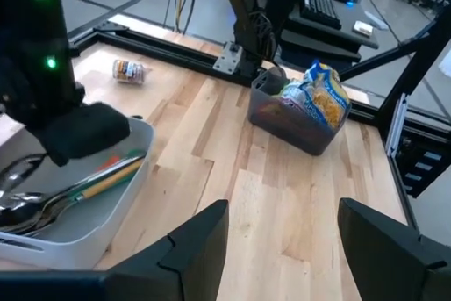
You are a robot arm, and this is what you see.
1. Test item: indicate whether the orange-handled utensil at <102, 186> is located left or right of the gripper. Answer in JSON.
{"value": "left"}
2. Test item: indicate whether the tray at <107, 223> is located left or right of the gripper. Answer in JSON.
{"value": "left"}
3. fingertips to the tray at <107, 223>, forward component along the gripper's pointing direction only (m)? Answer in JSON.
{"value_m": 0.17}
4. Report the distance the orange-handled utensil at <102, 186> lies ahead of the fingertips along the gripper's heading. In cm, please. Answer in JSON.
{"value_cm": 24}
